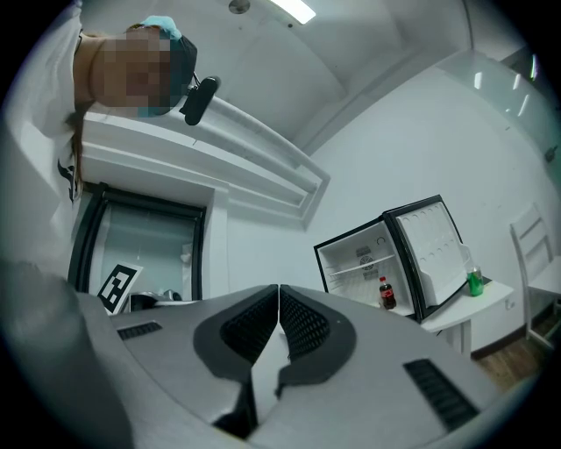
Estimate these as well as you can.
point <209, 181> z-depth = 90.4 centimeters
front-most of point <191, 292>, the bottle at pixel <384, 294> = the bottle at pixel <384, 294>
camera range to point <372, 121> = 103.0 centimeters
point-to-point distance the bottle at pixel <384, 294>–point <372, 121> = 157.7 centimeters
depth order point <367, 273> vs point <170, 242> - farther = point <170, 242>
